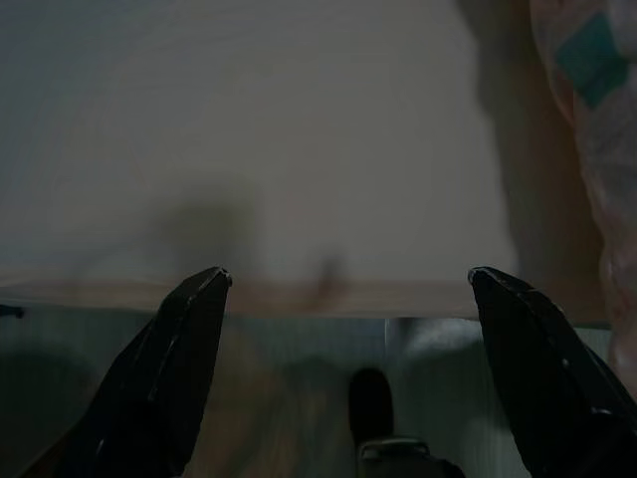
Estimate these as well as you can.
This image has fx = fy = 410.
What's the z-distance of pixel (184, 50) from the camera?
a. 44.9 cm
b. 28.4 cm
c. 112.1 cm
d. 70.9 cm
b
Determine whether pixel (242, 370) is positioned farther from the camera than pixel (192, 138).
a. No
b. Yes
b
how far is it pixel (135, 131) to pixel (156, 276)
a. 4.7 cm
b. 10.0 cm
b
pixel (156, 276) further than 50 cm from cam
a. No
b. Yes
a
